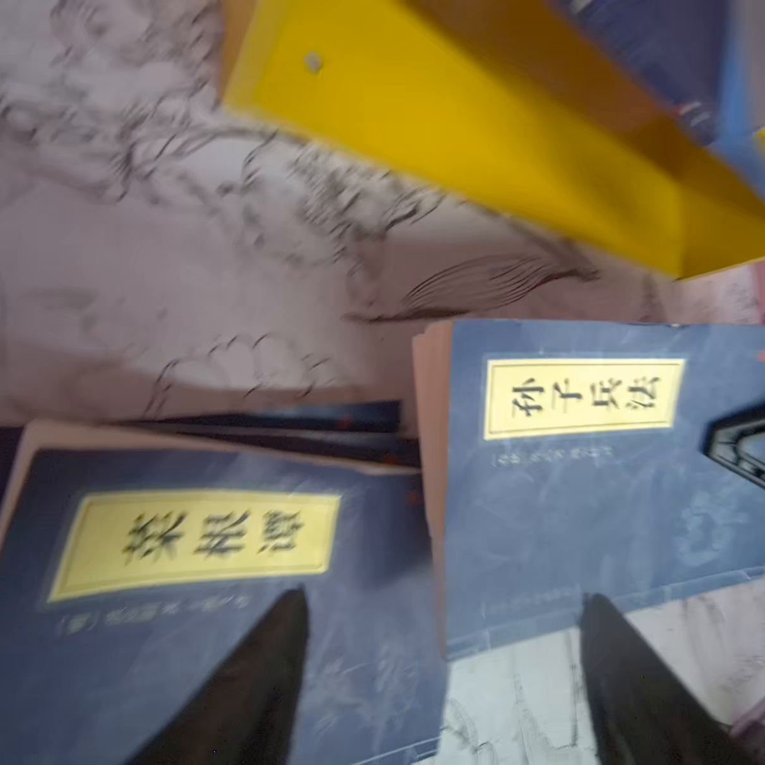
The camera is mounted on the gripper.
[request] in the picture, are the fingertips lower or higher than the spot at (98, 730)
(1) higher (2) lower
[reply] 1
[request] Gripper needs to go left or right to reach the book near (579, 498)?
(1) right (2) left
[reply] 1
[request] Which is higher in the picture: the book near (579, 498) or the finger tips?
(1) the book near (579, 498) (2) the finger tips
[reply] 1
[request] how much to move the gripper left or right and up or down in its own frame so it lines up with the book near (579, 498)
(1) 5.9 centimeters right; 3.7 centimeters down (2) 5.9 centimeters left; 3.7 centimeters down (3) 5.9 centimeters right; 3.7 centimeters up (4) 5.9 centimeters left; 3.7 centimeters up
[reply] 1
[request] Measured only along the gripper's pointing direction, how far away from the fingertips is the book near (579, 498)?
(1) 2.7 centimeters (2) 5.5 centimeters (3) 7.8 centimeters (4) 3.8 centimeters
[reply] 3
